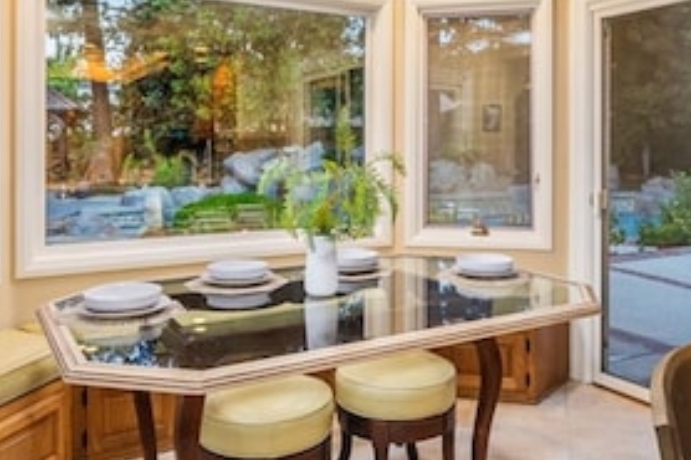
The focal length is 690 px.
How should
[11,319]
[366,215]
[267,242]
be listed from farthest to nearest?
[267,242] → [11,319] → [366,215]

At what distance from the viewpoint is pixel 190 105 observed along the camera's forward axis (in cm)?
382

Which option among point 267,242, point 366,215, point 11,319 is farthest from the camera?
point 267,242

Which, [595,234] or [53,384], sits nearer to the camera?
[53,384]

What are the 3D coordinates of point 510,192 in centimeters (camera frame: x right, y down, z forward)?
(103, -25, 420)

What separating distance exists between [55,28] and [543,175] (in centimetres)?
277

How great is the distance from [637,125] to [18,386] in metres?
3.22

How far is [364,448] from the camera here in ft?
11.0

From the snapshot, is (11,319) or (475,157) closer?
(11,319)

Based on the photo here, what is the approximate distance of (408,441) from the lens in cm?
263

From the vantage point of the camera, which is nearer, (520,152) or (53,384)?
(53,384)

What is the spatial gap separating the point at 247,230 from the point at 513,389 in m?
1.72

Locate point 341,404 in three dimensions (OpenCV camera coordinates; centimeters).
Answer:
(0, 65, 274)

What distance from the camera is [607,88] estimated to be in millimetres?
3803

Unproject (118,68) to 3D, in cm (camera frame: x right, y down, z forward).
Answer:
(-119, -87, 361)

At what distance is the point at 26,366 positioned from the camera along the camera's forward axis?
2.80 meters

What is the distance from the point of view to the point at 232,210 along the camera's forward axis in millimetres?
4023

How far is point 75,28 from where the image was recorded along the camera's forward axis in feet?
11.4

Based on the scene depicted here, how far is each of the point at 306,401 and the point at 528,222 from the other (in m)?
2.25

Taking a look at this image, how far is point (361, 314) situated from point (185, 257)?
5.41ft

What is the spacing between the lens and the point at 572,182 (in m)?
3.94

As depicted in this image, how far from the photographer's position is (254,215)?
4065 mm

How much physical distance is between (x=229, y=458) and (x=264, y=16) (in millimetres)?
2572
